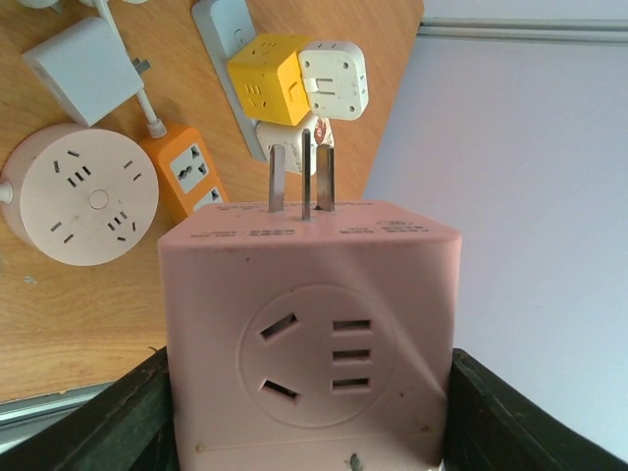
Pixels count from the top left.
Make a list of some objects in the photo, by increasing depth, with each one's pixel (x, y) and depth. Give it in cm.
1. white plug adapter: [85, 67]; 24.2 cm
2. round white socket adapter: [80, 195]; 26.2 cm
3. gray power strip: [20, 420]; 30.1 cm
4. white plug adapter: [334, 73]; 31.7 cm
5. yellow cube power socket: [265, 76]; 32.2 cm
6. gray power strip: [225, 27]; 32.8 cm
7. yellow cube power socket: [187, 176]; 33.5 cm
8. white plug adapter: [269, 134]; 38.6 cm

